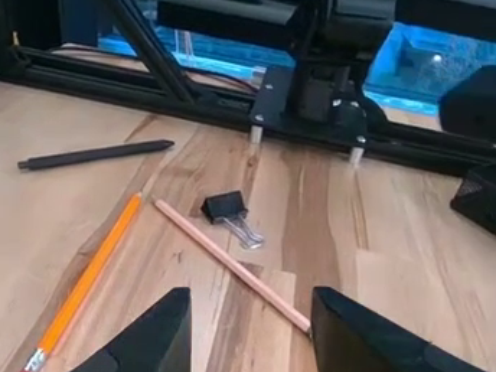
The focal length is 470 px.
### How far should the hand move laterally to line up with the orange pencil at (87, 279)? Roughly is fine. Spell it out.
Left: three inches

### How far is the orange pencil at (87, 279) in front of your fingers, counting only the gripper's forward direction? Roughly is fine. Spell it out.
Six inches

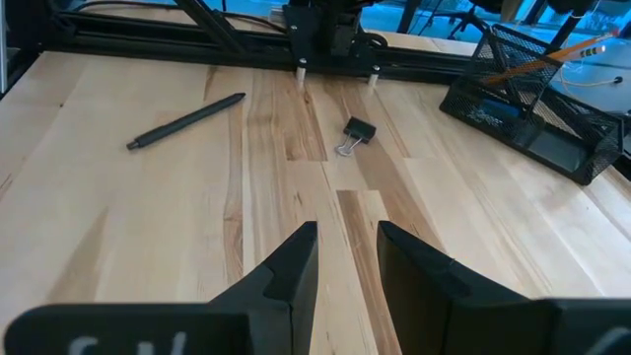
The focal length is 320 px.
### How far should the hand move laterally to line up with the black pen at (161, 132)? Roughly is fine. Spell it out.
Left: seven inches

### How far is the black pen at (161, 132) in front of your fingers, counting only the gripper's forward direction? Roughly is fine. Spell it out.
Eight inches

